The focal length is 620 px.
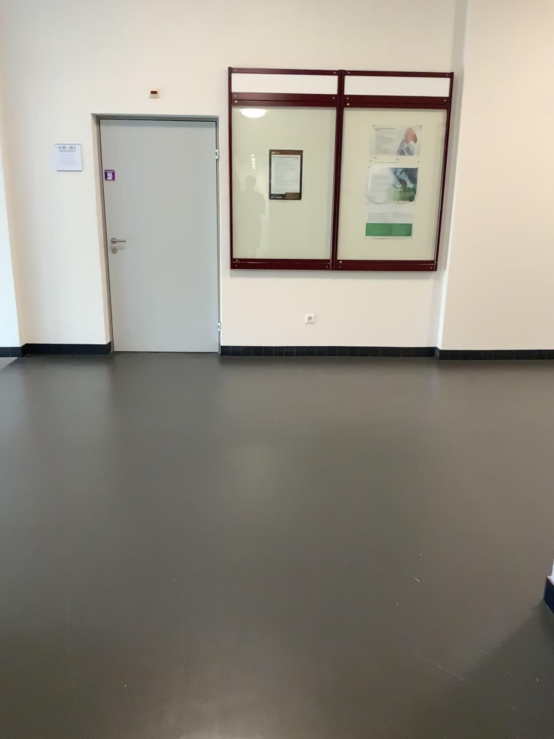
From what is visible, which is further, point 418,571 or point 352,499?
point 352,499

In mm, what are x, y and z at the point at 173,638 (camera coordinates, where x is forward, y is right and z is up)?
(2035, -346, -892)

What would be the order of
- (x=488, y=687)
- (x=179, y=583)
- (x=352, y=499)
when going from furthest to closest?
(x=352, y=499), (x=179, y=583), (x=488, y=687)

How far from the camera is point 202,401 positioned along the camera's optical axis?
436 centimetres

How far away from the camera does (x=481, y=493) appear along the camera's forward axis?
10.1 feet

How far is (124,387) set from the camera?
4.62 m

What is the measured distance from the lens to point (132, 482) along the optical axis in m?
3.13

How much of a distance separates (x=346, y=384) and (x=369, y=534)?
88.5 inches

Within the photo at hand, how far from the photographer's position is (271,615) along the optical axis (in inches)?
85.0

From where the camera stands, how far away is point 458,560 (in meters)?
2.51

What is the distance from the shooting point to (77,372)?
16.2 ft

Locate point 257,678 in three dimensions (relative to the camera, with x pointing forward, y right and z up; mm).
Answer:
(1874, -65, -944)

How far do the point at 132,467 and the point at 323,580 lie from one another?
4.46 feet

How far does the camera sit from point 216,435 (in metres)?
3.77

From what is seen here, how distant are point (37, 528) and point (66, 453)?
811 millimetres

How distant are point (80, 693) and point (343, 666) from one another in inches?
31.2

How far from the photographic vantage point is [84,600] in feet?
7.27

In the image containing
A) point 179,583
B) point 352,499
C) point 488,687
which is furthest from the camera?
point 352,499

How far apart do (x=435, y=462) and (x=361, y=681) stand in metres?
1.74

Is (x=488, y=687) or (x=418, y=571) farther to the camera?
(x=418, y=571)

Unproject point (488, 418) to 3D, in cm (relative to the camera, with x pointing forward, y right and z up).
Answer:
(411, 139, -34)

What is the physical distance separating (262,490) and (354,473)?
1.75 ft
